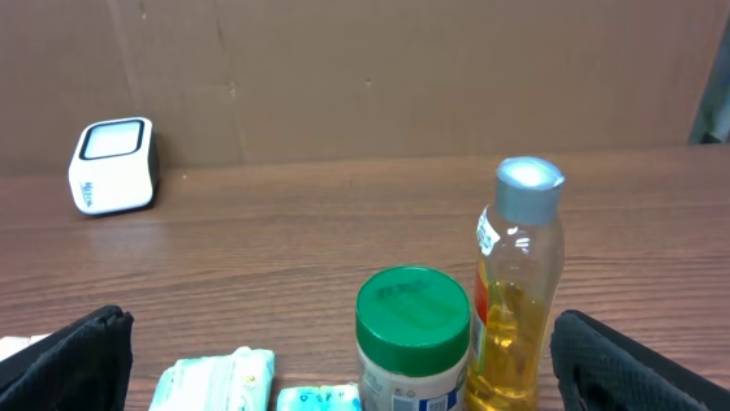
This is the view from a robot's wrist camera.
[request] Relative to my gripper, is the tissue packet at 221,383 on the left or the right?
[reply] Left
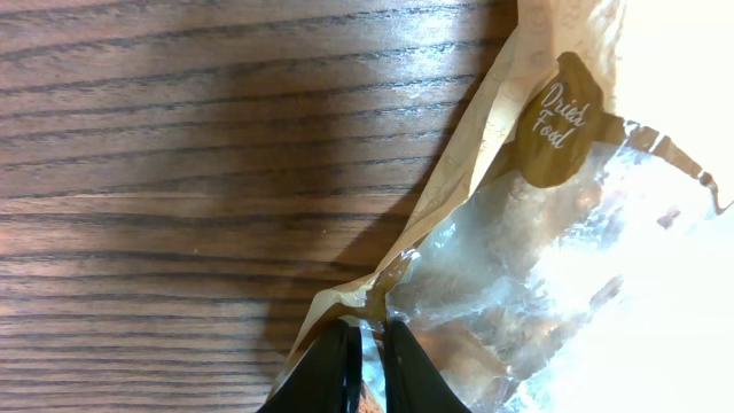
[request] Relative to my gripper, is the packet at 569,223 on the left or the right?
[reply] Right
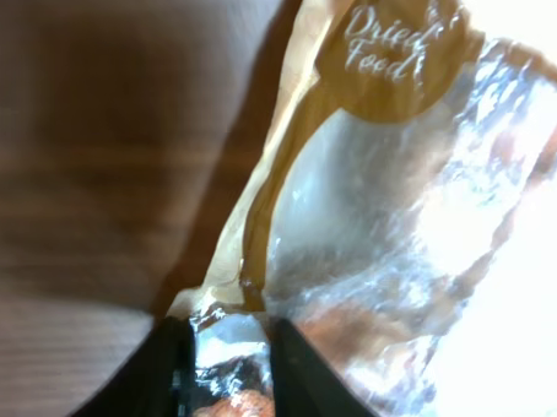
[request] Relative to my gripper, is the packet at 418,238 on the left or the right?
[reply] Right
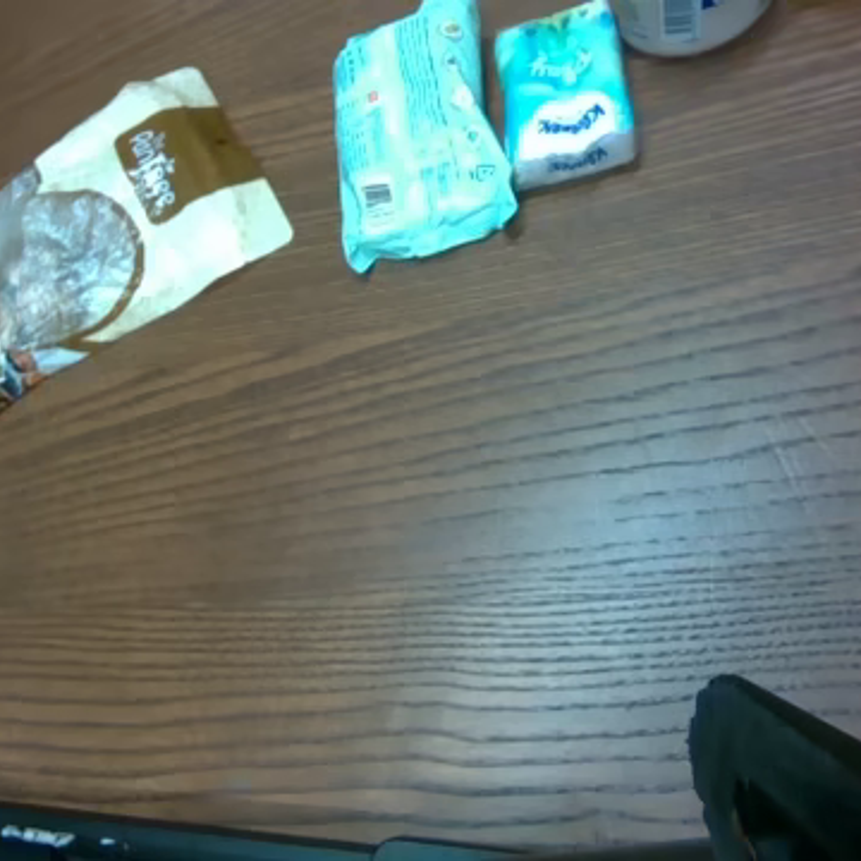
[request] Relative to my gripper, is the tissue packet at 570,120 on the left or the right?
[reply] Right
